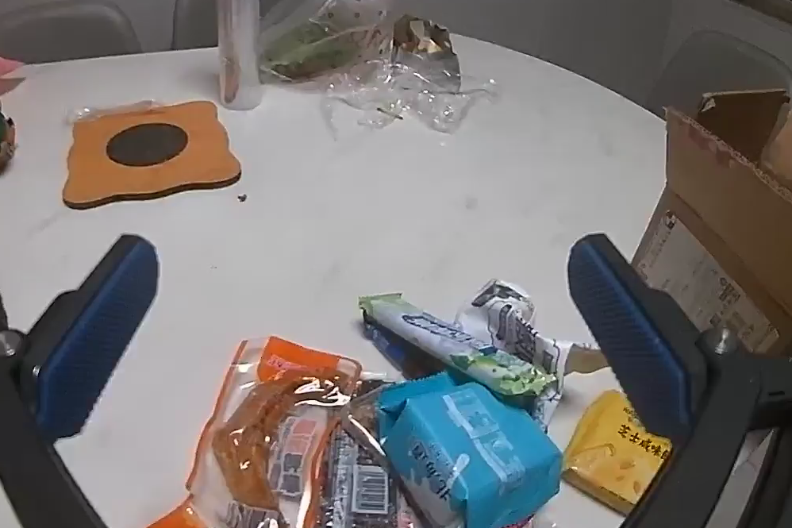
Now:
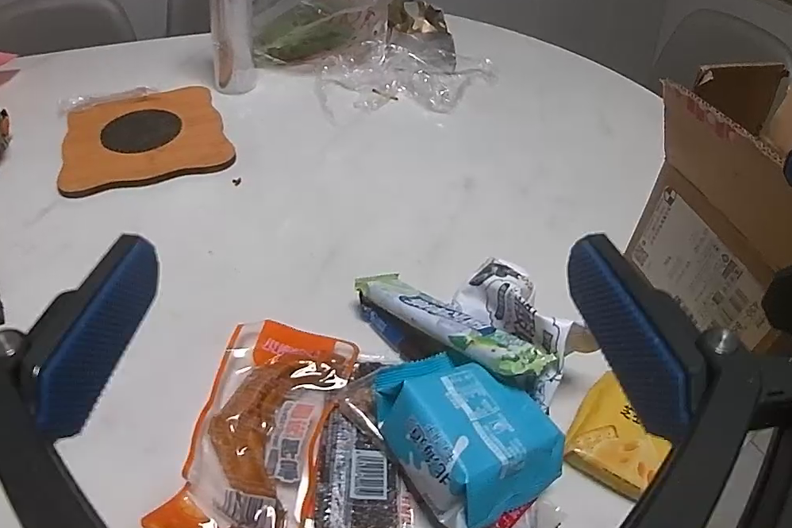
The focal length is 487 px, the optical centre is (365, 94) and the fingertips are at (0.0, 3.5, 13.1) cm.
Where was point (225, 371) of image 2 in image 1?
[229, 386]
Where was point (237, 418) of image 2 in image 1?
[241, 432]
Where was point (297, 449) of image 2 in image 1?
[300, 464]
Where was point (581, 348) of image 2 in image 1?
[580, 368]
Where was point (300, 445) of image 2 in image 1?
[303, 460]
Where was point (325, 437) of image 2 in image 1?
[328, 453]
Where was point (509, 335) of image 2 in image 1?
[510, 355]
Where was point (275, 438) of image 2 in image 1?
[278, 452]
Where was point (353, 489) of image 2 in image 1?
[355, 503]
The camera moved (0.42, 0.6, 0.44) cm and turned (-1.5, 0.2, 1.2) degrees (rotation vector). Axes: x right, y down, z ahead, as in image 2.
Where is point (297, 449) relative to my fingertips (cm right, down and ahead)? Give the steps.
Match in image 1: (300, 464)
Lens distortion: too large to triangulate
Estimated depth ≈ 20.2 cm
Right of the camera ≈ -3.5 cm
Down from the camera ≈ 18.4 cm
From the fingertips = (right, down, depth) - fingertips = (-3.5, 18.4, 20.2) - (0.0, 3.5, 13.1) = (-3.5, 14.9, 7.1) cm
Is that point where the fingertips would close? no
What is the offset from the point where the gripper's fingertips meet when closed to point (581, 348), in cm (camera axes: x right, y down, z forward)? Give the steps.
Match in image 1: (580, 368)
Lens distortion: too large to triangulate
Estimated depth ≈ 23.9 cm
Right of the camera ≈ 12.8 cm
Down from the camera ≈ 14.9 cm
From the fingertips = (right, down, depth) - fingertips = (12.8, 14.9, 23.9) - (0.0, 3.5, 13.1) = (12.8, 11.4, 10.8) cm
Is that point where the fingertips would close? no
